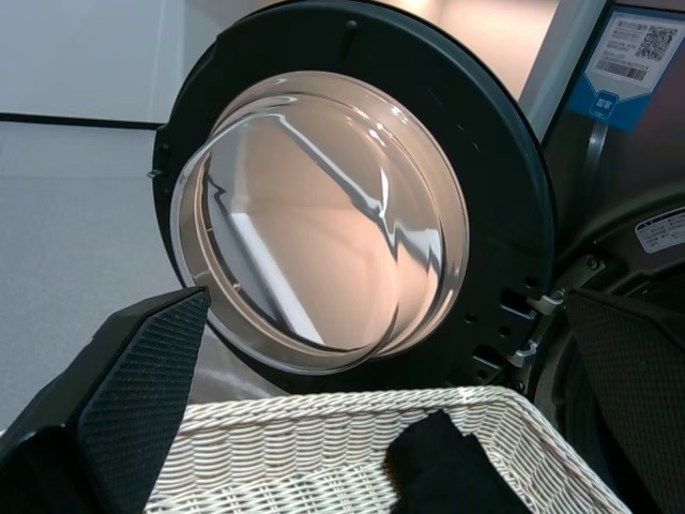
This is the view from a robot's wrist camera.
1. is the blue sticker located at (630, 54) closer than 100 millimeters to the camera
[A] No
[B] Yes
A
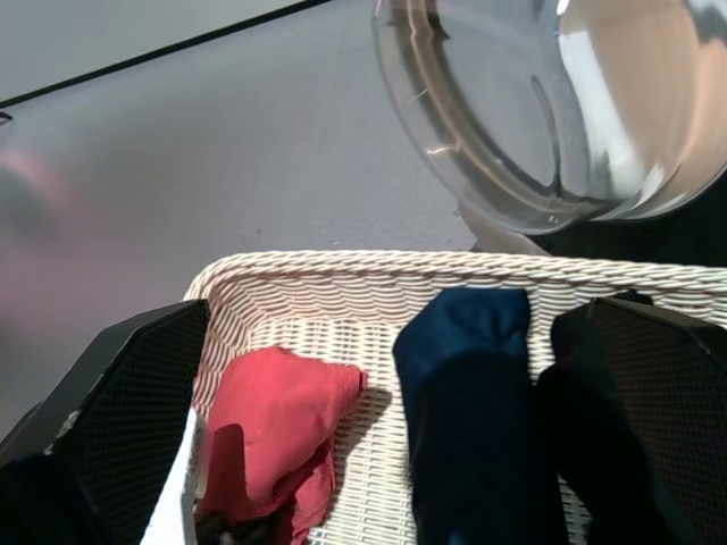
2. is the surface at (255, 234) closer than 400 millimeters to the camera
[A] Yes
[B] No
B
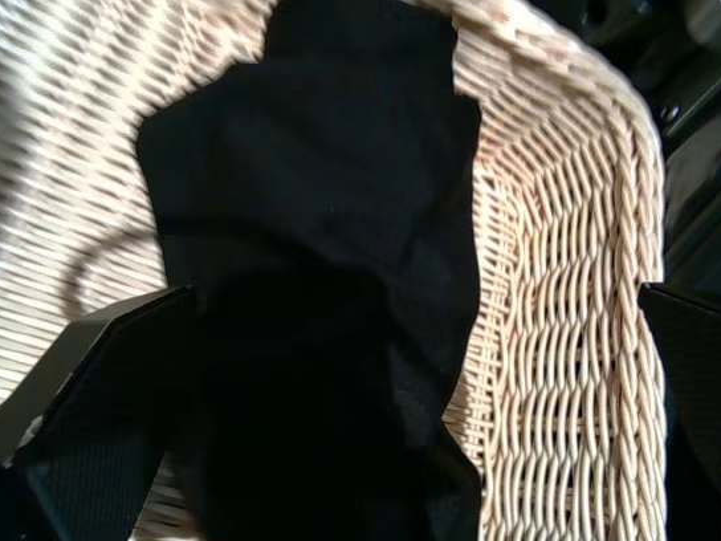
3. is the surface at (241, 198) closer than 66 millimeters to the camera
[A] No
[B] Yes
A
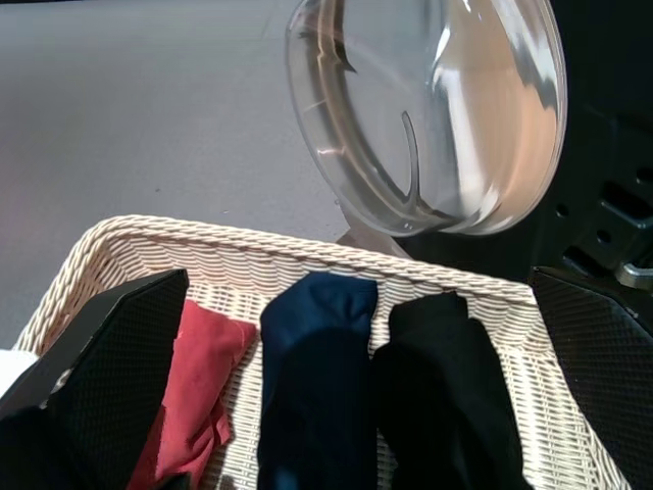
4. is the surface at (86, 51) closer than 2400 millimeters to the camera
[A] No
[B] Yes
B
